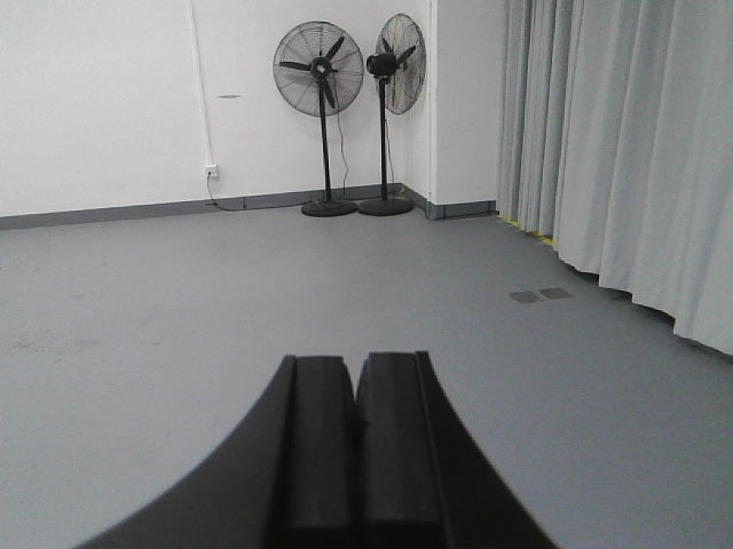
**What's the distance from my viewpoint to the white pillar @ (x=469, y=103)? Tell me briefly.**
Seen from the camera, the white pillar @ (x=469, y=103) lies at a depth of 337 centimetres.

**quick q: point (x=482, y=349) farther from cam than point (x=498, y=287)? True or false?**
False.

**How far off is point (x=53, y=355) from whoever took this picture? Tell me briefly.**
Along the camera's viewing axis, point (x=53, y=355) is 208 centimetres out.

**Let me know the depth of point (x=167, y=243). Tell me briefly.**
The distance between the lens and point (x=167, y=243) is 336 centimetres.

